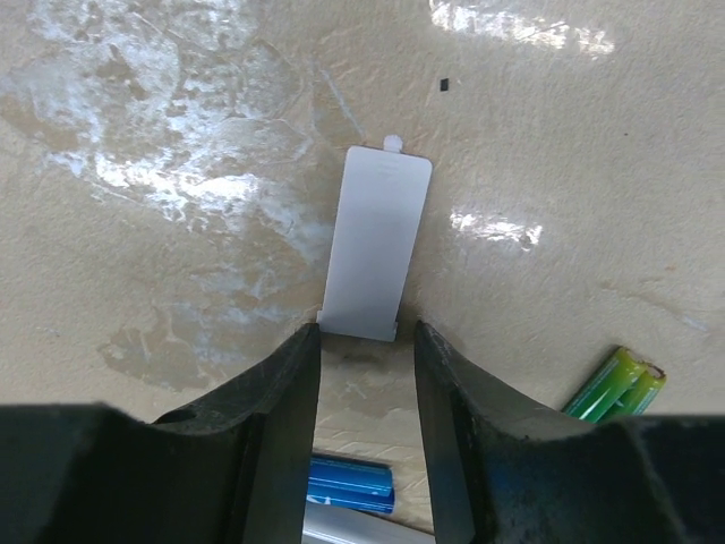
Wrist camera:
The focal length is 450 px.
farther from viewpoint the spot at pixel (676, 163) vs the spot at pixel (370, 424) ... the spot at pixel (370, 424)
distance from camera to the spot at pixel (426, 25) ... 11.0 centimetres
spatial distance the spot at pixel (370, 424) to the spot at pixel (426, 25) ... 13.4 centimetres
the spot at pixel (514, 251) / the spot at pixel (468, 145) distance ... 3.6 centimetres
3D dist the spot at pixel (675, 343) to the spot at pixel (204, 138) ... 16.7 centimetres
